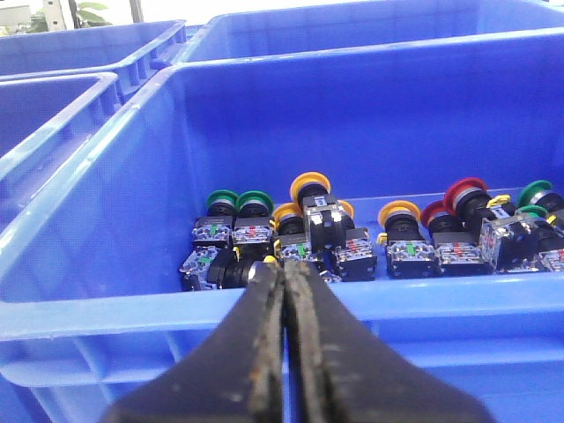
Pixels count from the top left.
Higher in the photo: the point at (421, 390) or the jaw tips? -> The jaw tips are higher in the photo.
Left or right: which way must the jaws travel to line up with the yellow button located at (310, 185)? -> Right, that's it.
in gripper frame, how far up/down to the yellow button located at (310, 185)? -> In gripper coordinates, the vertical correction needed to align with the yellow button located at (310, 185) is 6.1 centimeters down.
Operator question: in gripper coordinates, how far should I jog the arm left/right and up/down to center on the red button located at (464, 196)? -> To center the red button located at (464, 196) on the tool axis, the gripper moves 15.7 centimeters right and 6.0 centimeters down.
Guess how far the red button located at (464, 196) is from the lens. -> Depth: 36.8 centimeters.
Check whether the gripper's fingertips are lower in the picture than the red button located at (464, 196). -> Yes.
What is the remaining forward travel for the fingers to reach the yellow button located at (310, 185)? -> 28.1 centimeters ahead.
